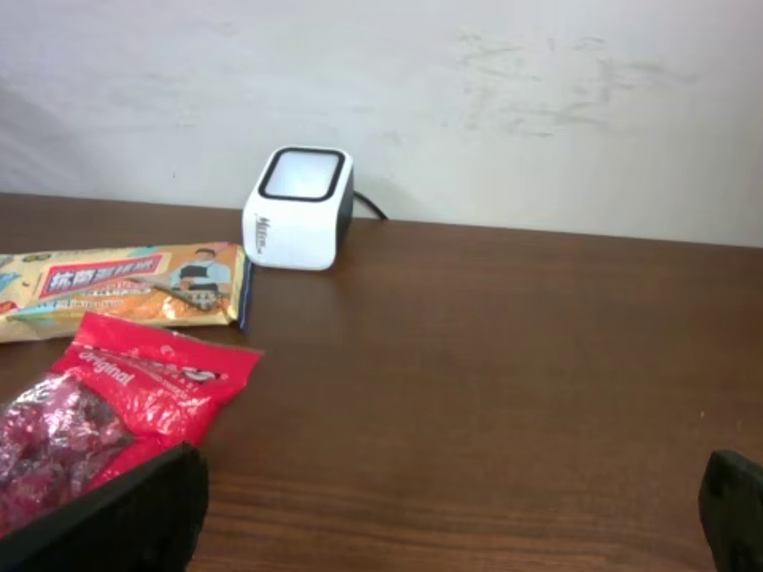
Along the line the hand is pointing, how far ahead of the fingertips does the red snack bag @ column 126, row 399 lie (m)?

Around 0.154 metres forward.

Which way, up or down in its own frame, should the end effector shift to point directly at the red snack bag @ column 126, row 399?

Move down.

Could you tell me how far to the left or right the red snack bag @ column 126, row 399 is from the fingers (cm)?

17.8 centimetres left or so.

